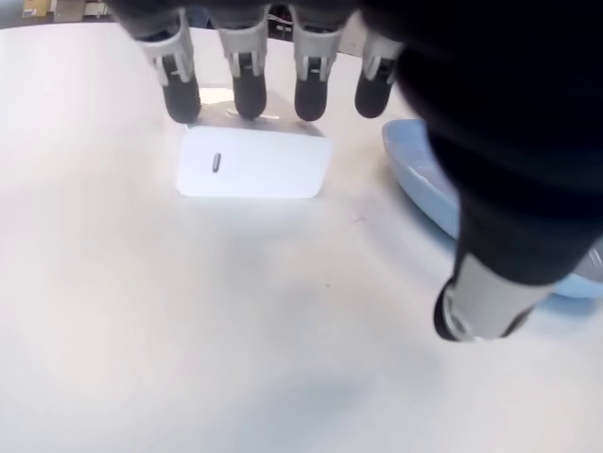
Along the camera's viewing axis, the point at (432, 199) is 19.9cm out.
From the lens, the point at (221, 178) is about 16.6cm away.
The distance from the camera to the point at (198, 196) is 16.8cm.
Seen from the camera, the point at (437, 198) lies at a depth of 19.7cm.
The point at (429, 196) sits 19.9cm from the camera.
From where the picture was taken, the point at (222, 135) is about 15.2cm away.
